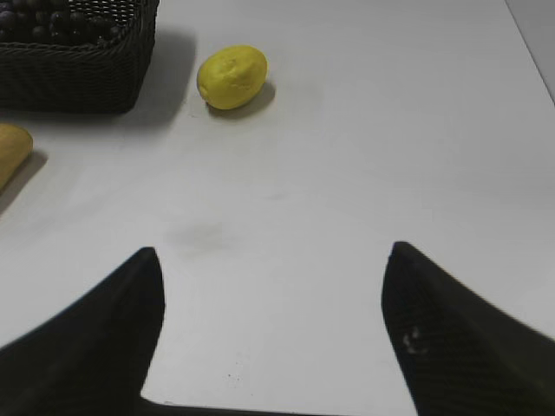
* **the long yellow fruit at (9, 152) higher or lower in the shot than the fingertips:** higher
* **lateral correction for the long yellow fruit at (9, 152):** left
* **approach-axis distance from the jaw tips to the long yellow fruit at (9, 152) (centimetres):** 27.3
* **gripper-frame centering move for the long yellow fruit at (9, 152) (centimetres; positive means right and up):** [-23.4, -5.3]
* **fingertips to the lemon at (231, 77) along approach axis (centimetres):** 34.6
